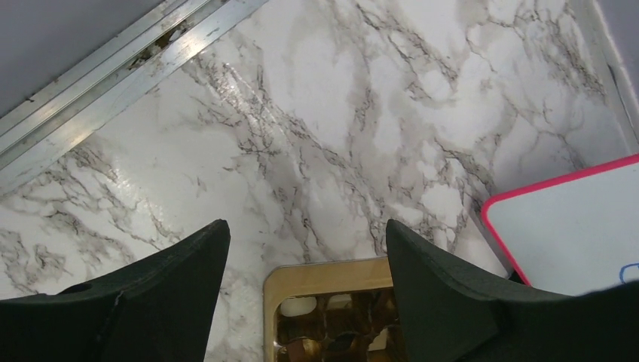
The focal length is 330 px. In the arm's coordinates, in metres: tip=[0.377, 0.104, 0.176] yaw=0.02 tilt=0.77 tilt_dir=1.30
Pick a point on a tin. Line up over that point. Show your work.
Tin: at (332, 270)
Going straight down, the gripper lands at: (265, 181)
Gap right in the image ≈ 0.058 m
Gap up in the image ≈ -0.084 m
Image right, in the arm's axes = (cos(yaw), sin(yaw)) = (cos(0.02), sin(0.02)) = (1.000, 0.020)
Image up, in the arm's axes = (-sin(yaw), cos(yaw)) = (-0.020, 1.000)
Move = gap right * image right + gap up * image up = 0.058 * (1.000, 0.020) + (-0.084) * (-0.020, 1.000) = (0.060, -0.083) m
Goal = tip + move = (0.377, 0.104) + (0.060, -0.083) = (0.437, 0.021) m
Distance to move = sqrt(0.060^2 + (-0.083)^2) = 0.102 m
Lined up to begin with (within 0.02 m)? 0.102 >= 0.02, so no
